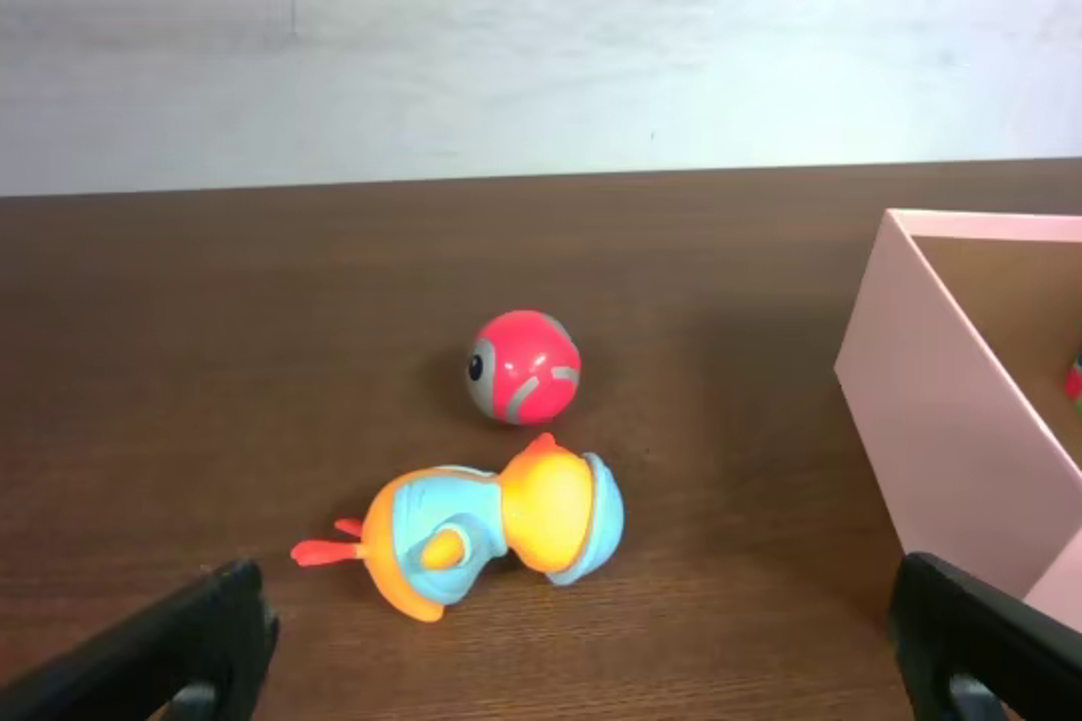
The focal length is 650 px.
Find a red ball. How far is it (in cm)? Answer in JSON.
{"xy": [525, 359], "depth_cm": 31.0}
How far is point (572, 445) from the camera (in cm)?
33.5
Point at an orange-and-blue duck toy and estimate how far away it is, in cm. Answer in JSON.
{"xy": [453, 513], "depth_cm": 23.7}
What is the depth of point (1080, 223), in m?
0.31
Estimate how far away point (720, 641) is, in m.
0.25
